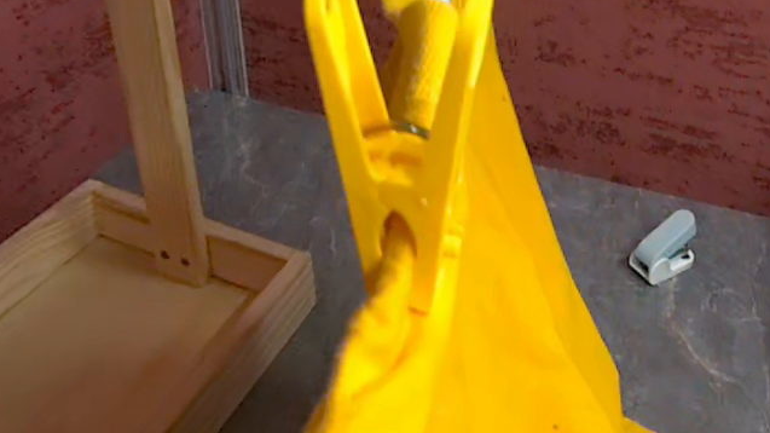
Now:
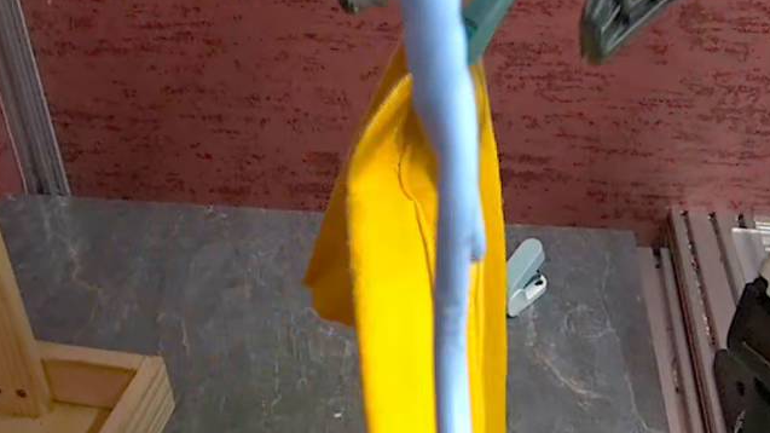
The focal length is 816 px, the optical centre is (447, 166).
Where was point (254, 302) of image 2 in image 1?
hidden
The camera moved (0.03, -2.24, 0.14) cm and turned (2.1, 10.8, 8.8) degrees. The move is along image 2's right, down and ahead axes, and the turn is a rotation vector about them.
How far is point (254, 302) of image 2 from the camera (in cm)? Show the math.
Same point in image 1: hidden, so can't triangulate
Depth by eye ≈ 78.2 cm
